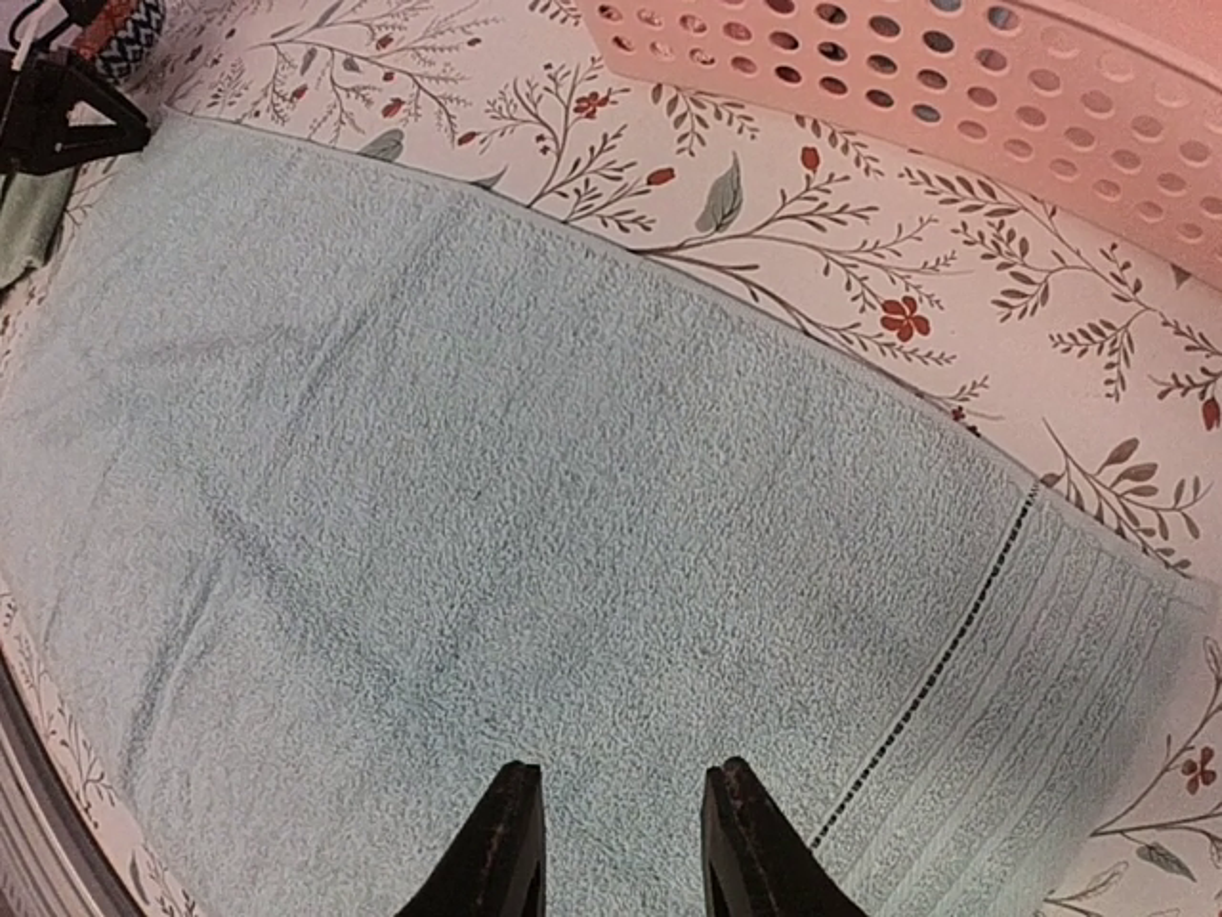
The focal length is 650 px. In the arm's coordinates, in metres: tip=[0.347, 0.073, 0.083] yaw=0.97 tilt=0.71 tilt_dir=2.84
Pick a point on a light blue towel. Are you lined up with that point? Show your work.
Light blue towel: at (401, 491)
Spot straight below the gripper: (691, 711)
Offset right in the image: about -0.091 m
Offset up in the image: about 0.066 m
Image right, in the arm's axes = (cos(yaw), sin(yaw)) = (cos(0.97), sin(0.97)) = (0.565, 0.825)
Image up, in the arm's axes = (-sin(yaw), cos(yaw)) = (-0.825, 0.565)
Move = offset right * image right + offset up * image up = -0.091 * (0.565, 0.825) + 0.066 * (-0.825, 0.565) = (-0.106, -0.038) m
Target = tip + move = (0.347, 0.073) + (-0.106, -0.038) = (0.241, 0.035) m
Distance to move = sqrt((-0.106)^2 + (-0.038)^2) = 0.113 m
Lined up (within 0.02 m)? 0.113 >= 0.02, so no
